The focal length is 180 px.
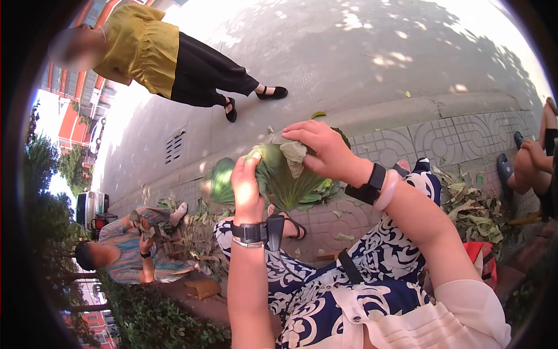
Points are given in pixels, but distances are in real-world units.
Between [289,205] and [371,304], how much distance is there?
34.1 cm

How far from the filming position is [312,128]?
0.300 m

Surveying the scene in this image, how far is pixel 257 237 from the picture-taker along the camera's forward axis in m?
0.315

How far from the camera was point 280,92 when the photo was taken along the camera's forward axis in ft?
3.558

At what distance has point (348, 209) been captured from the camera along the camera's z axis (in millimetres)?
814

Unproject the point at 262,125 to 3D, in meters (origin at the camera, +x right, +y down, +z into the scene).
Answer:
(-0.225, -0.370, 1.159)

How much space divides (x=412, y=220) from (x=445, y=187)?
0.527 meters

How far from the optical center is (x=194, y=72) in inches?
29.19

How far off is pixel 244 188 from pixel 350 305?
0.882 ft

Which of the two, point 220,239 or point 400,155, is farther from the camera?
point 400,155

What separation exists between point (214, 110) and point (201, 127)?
0.204 metres

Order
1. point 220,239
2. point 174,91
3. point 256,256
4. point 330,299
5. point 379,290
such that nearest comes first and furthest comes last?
point 379,290, point 330,299, point 256,256, point 220,239, point 174,91

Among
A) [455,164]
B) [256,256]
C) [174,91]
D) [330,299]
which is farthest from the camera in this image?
[174,91]

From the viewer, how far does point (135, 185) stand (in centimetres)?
190.4

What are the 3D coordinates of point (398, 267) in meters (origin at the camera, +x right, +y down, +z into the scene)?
(0.239, 0.205, 0.329)

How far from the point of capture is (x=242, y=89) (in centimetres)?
101.9

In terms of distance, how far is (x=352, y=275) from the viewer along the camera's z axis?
392 millimetres

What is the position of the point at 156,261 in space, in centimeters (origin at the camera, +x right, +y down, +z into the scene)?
(-88.5, 51.6, 78.6)

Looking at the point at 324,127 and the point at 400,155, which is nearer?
the point at 324,127

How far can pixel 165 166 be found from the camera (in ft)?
5.208

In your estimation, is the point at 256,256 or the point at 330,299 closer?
the point at 330,299

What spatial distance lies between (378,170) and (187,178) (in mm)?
1465

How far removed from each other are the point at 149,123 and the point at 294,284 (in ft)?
9.457
